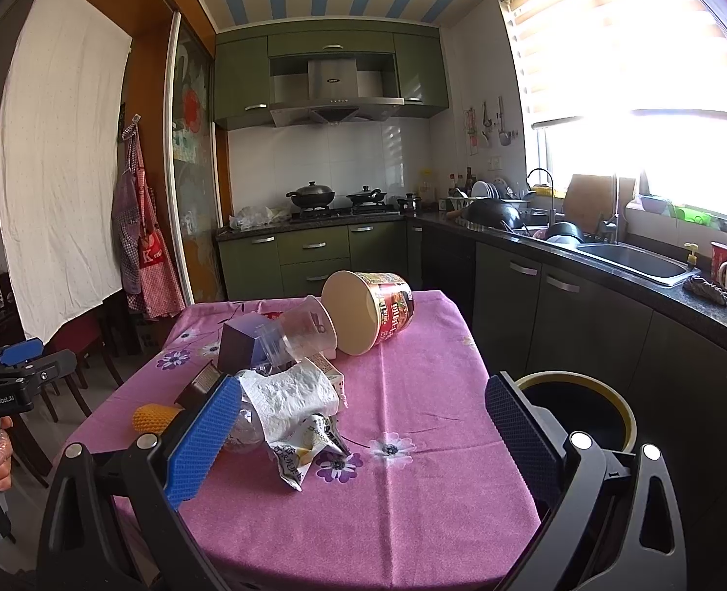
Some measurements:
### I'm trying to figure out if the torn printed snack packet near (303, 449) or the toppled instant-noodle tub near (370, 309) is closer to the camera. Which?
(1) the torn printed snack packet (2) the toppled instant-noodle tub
(1) the torn printed snack packet

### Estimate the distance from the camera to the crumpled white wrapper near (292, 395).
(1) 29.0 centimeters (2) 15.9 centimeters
(1) 29.0 centimeters

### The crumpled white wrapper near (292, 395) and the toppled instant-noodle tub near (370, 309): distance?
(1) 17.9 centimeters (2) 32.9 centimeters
(1) 17.9 centimeters

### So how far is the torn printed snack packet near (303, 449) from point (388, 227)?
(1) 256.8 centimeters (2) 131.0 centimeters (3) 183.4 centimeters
(3) 183.4 centimeters

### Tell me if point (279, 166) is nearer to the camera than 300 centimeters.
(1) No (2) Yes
(2) Yes

